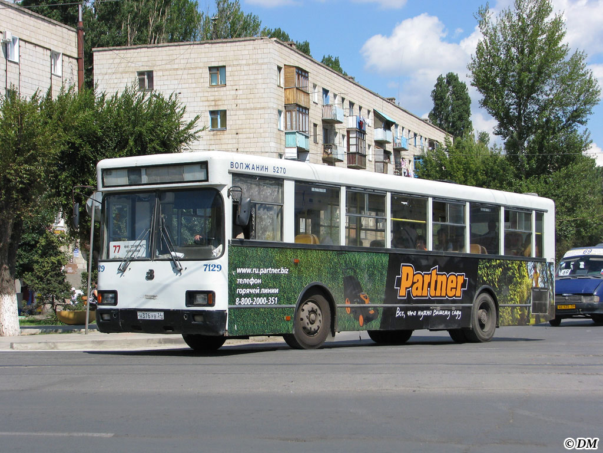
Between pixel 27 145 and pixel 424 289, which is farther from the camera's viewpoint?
pixel 27 145

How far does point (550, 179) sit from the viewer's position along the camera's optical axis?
160 ft

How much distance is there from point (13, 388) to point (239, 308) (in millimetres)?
3675

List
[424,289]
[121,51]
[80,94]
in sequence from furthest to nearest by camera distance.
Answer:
[121,51], [80,94], [424,289]

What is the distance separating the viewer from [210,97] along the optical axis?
50.2m

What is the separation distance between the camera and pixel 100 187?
12.2 metres

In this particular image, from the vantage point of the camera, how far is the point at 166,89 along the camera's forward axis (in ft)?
168

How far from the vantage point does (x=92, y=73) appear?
181ft

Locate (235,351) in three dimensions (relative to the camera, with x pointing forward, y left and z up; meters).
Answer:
(12.99, 1.09, -2.07)

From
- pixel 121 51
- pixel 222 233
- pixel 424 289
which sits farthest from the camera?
pixel 121 51

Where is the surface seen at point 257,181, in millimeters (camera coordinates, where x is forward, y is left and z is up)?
(11672, 660, 669)

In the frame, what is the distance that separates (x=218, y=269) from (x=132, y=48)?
43501mm

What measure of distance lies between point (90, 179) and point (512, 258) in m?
12.7

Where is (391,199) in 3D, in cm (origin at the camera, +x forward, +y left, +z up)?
(1405, -162, 48)

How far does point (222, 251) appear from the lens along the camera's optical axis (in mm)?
11094

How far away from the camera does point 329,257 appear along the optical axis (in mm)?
12828

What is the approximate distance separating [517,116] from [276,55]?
15.7 m

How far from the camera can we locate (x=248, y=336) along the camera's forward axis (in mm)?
11875

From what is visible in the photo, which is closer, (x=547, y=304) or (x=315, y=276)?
(x=315, y=276)

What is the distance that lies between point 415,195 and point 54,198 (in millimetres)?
12126

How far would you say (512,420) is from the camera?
658 centimetres

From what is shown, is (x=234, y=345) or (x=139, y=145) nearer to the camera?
(x=234, y=345)

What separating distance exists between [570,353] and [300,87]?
4080 centimetres
